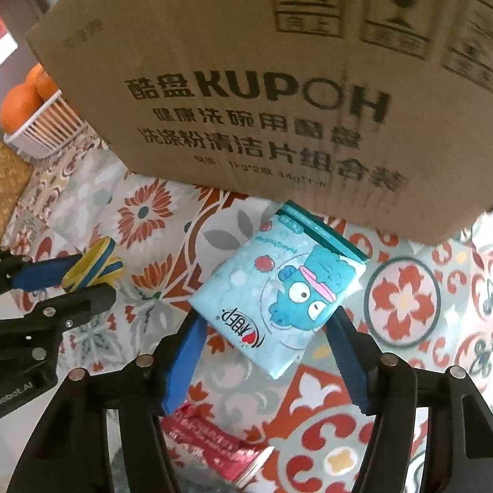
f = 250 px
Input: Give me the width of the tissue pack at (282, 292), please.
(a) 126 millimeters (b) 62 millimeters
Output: (b)
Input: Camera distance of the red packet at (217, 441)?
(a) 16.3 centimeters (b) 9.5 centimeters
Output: (b)
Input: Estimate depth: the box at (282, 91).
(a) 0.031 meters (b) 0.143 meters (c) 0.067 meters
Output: (c)
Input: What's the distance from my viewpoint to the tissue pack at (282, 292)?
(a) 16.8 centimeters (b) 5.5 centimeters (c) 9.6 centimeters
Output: (c)
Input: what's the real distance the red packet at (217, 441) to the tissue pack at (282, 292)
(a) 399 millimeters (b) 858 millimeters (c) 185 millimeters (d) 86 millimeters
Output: (d)
